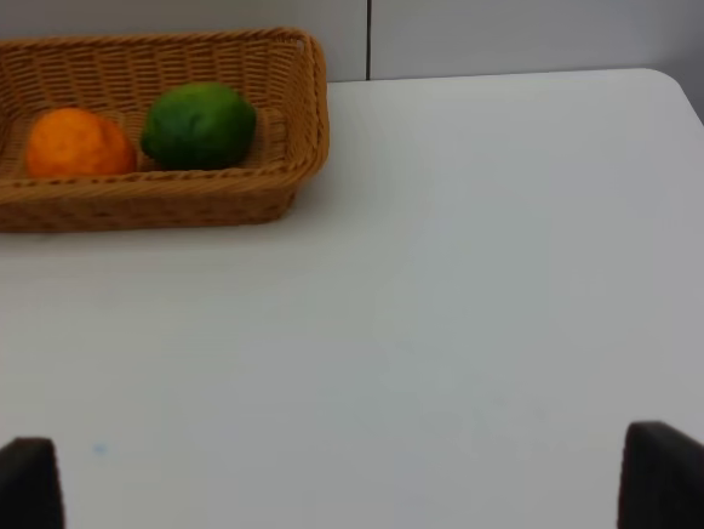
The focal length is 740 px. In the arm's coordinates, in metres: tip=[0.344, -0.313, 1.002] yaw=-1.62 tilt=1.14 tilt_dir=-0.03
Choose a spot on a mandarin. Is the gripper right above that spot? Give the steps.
Mandarin: at (78, 142)
Spot straight below the gripper: below the image
Error right in the image ≈ -0.163 m
Error up in the image ≈ 0.355 m
Image right, in the arm's axes = (cos(yaw), sin(yaw)) = (cos(-1.62), sin(-1.62)) = (-0.049, -0.999)
Image up, in the arm's axes = (-sin(yaw), cos(yaw)) = (0.999, -0.049)
Move = error right * image right + error up * image up = -0.163 * (-0.049, -0.999) + 0.355 * (0.999, -0.049) = (0.363, 0.145) m
Goal = tip + move = (0.344, -0.313) + (0.363, 0.145) = (0.707, -0.168) m
Distance to move = sqrt(0.363^2 + 0.145^2) = 0.391 m
Lined up (within 0.02 m)? 0.391 >= 0.02, so no
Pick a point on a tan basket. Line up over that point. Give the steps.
Tan basket: at (124, 211)
Spot straight below the gripper: below the image
Error right in the image ≈ -0.139 m
Error up in the image ≈ 0.336 m
Image right, in the arm's axes = (cos(yaw), sin(yaw)) = (cos(-1.62), sin(-1.62)) = (-0.049, -0.999)
Image up, in the arm's axes = (-sin(yaw), cos(yaw)) = (0.999, -0.049)
Move = error right * image right + error up * image up = -0.139 * (-0.049, -0.999) + 0.336 * (0.999, -0.049) = (0.342, 0.122) m
Goal = tip + move = (0.344, -0.313) + (0.342, 0.122) = (0.686, -0.191) m
Distance to move = sqrt(0.342^2 + 0.122^2) = 0.363 m
Lined up before moving (within 0.02 m)? 0.363 >= 0.02, so no
